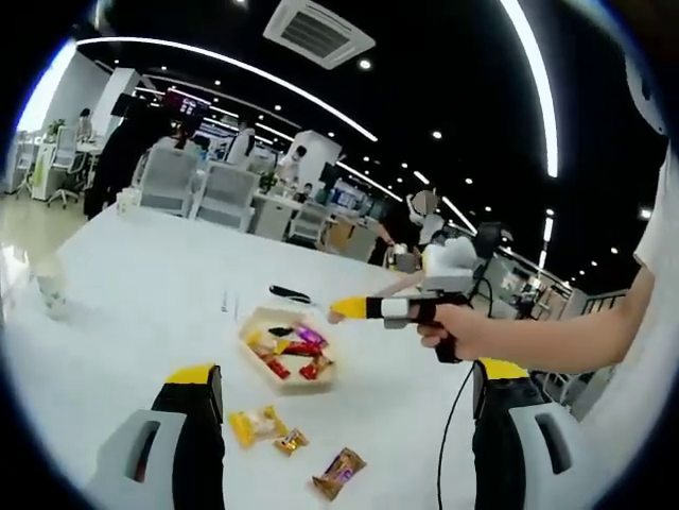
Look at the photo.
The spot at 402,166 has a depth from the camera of 4.93 meters.
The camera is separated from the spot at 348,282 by 0.94 meters.
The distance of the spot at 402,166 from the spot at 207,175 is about 4.60 meters.
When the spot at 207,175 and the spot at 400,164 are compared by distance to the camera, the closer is the spot at 207,175.
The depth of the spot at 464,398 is 0.44 meters.
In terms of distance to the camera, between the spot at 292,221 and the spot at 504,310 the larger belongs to the spot at 504,310.
